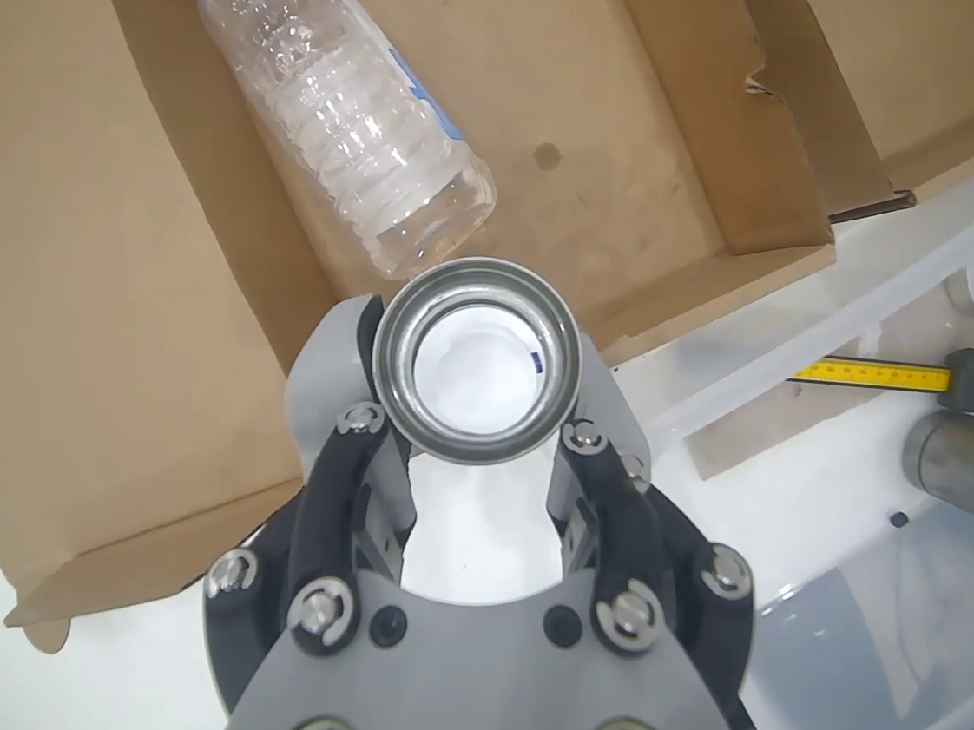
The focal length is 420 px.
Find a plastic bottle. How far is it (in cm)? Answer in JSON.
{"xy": [334, 91], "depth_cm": 15.8}
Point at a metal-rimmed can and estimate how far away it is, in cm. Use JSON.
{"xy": [477, 371], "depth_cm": 10.3}
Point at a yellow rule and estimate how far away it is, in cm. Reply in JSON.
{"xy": [871, 371], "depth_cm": 21.7}
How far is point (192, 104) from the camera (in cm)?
17.1
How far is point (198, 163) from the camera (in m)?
0.161
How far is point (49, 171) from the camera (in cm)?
17.3
